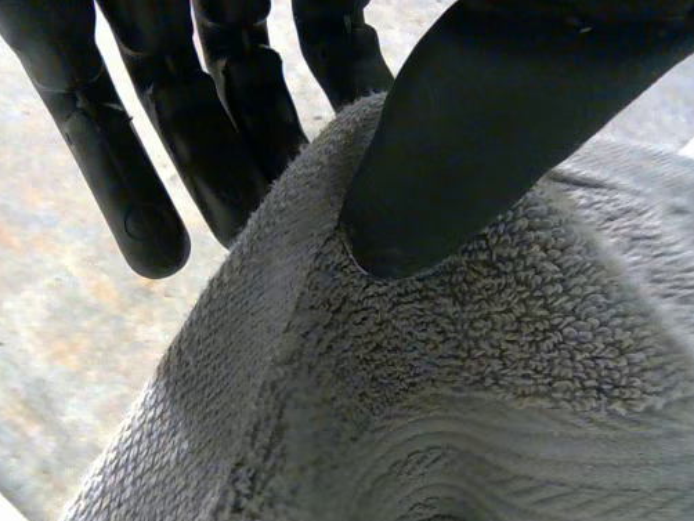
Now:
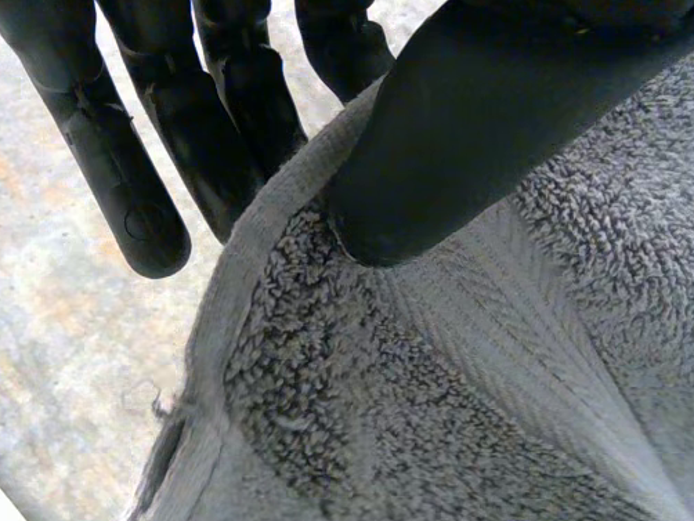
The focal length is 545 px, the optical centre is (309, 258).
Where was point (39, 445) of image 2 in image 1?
[53, 472]
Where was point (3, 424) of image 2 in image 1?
[18, 457]
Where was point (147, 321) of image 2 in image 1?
[141, 352]
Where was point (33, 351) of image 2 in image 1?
[40, 388]
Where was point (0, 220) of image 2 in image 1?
out of view
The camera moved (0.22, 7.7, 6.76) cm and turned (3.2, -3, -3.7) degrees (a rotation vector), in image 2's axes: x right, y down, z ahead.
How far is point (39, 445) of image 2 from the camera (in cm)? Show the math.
Match in image 1: (53, 472)
Lens distortion: small
With the camera's turn undone = (53, 472) rotated by (-3.2, 3, 3.7) degrees = (68, 486)
Disparity in y = 486 − 445 = 41 px
Pixels from centre = 486 − 258 = 228 px
Depth = (focal length × move down − pixels from centre × move ahead) / disparity = (545 × 7.7 − 228 × 6.76) / 41 = (4196.5 − 1541.28) / 41 = 2655.22 / 41 = 64.8 cm
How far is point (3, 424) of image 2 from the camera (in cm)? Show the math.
Match in image 1: (18, 457)
Lens distortion: small
With the camera's turn undone = (18, 457) rotated by (-3.2, 3, 3.7) degrees = (35, 468)
Disparity in y = 468 − 424 = 44 px
Pixels from centre = 468 − 258 = 210 px
Depth = (focal length × move down − pixels from centre × move ahead) / disparity = (545 × 7.7 − 210 × 6.76) / 44 = (4196.5 − 1419.6) / 44 = 2776.9 / 44 = 63.1 cm
